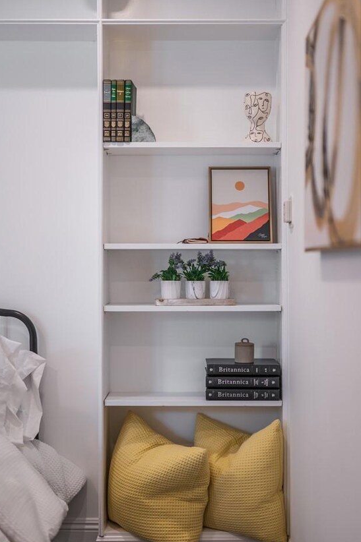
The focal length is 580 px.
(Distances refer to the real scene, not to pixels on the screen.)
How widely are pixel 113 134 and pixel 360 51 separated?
1.38m

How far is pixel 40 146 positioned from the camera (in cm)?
263

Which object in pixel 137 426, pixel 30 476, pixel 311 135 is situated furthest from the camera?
pixel 137 426

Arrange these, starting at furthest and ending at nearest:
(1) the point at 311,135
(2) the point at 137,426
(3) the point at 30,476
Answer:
(2) the point at 137,426 > (3) the point at 30,476 > (1) the point at 311,135

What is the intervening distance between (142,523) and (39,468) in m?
0.46

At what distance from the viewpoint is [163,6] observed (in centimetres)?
255

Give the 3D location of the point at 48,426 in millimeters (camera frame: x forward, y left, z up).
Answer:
(2617, 593, -702)

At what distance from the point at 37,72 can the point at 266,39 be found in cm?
103

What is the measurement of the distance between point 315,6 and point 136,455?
1759 millimetres

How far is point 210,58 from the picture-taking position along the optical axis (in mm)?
2601

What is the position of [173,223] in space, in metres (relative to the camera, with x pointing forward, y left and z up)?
(2.61, 0.03, 0.21)

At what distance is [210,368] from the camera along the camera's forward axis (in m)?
2.39

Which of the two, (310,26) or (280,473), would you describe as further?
(280,473)

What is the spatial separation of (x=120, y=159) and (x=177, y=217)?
14.2 inches

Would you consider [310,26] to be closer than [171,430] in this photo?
Yes

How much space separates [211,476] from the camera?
2.32m

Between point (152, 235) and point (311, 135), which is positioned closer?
point (311, 135)

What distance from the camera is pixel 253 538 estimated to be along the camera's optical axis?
2.29 m

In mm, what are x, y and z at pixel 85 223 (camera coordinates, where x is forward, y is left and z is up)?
(2623, 428, 215)

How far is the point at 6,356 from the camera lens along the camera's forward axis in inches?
95.0

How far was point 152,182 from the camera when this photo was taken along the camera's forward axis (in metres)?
2.61

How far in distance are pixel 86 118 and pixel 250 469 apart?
166 cm

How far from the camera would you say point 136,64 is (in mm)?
2606
